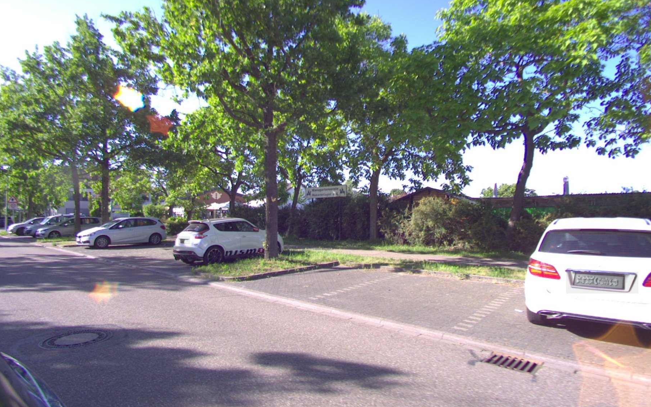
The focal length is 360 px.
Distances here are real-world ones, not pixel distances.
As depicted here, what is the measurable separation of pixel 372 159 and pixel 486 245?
555 centimetres

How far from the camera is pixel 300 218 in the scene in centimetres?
2113

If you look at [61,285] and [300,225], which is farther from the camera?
[300,225]

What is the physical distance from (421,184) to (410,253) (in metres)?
8.51

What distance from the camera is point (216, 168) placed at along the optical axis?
27168 millimetres

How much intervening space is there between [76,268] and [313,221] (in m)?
10.8

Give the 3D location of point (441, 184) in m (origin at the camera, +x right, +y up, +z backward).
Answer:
(6.05, 0.94, -18.83)

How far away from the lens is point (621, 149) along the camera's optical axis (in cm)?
1507

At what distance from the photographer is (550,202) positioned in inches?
571

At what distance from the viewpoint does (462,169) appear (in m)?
17.8

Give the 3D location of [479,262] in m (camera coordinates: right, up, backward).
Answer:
(4.94, -1.83, -11.59)

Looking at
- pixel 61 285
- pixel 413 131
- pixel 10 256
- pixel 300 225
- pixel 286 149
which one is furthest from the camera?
pixel 300 225

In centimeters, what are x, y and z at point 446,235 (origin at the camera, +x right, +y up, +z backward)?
(534, -137, -1595)

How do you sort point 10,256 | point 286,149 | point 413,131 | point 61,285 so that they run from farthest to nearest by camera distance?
point 10,256, point 286,149, point 413,131, point 61,285

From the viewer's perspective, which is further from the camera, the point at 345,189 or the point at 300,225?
the point at 300,225

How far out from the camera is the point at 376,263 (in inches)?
443

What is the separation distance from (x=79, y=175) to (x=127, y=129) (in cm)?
1190

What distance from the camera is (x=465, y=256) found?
13033 millimetres

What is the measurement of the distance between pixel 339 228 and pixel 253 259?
8.49 metres

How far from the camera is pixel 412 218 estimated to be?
57.0ft

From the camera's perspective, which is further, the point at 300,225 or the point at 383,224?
the point at 300,225

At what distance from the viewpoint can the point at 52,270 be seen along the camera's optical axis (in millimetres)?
10740

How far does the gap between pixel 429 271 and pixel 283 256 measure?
175 inches
